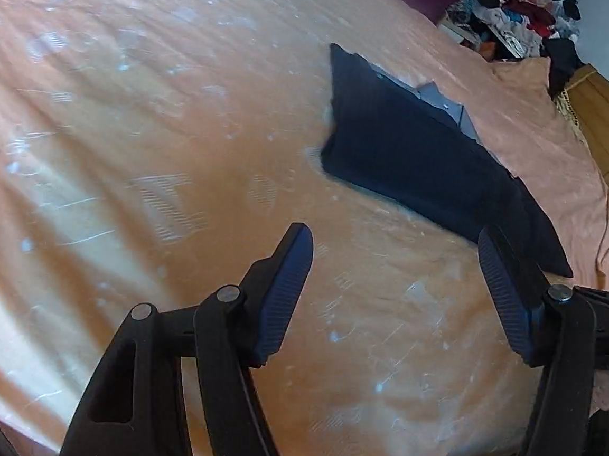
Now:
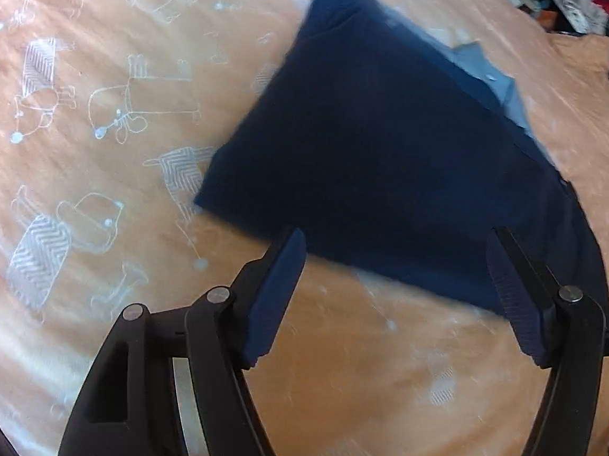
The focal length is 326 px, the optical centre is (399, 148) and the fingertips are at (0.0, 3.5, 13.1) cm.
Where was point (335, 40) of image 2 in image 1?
[355, 91]
